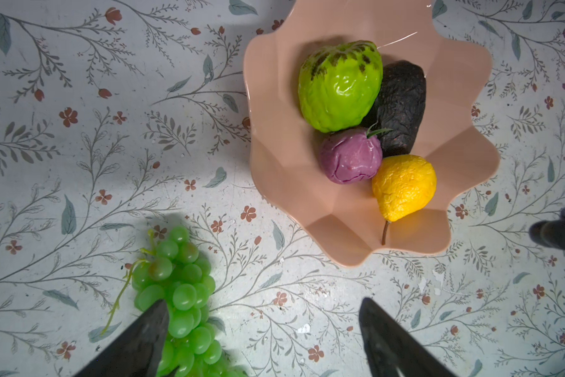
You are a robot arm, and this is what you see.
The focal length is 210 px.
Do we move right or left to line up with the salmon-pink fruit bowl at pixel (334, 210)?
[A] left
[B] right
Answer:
B
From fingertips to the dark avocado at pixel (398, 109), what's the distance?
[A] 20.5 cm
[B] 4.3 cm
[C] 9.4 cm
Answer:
A
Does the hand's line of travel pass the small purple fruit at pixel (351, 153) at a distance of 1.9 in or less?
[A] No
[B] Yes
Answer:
A
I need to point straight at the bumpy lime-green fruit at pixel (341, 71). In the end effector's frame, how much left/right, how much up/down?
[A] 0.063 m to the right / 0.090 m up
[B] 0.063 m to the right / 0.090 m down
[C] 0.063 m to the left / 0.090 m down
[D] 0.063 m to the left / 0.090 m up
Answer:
A
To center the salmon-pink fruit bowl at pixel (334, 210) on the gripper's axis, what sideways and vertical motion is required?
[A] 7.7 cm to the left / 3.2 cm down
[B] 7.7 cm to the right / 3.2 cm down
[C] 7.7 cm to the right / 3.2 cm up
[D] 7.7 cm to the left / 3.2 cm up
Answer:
B
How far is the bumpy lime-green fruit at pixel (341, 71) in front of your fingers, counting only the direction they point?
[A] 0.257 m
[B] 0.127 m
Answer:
B
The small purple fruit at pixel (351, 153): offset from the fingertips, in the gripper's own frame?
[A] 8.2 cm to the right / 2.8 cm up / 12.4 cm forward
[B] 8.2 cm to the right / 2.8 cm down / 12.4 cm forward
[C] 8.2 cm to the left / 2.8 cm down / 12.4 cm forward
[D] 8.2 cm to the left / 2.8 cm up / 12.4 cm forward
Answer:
A
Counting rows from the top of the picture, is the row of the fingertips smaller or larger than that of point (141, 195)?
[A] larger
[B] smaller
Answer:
A
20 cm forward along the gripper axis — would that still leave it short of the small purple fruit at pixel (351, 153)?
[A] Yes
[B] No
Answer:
B
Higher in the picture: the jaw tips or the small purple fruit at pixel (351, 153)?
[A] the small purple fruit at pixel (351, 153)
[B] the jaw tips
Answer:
A
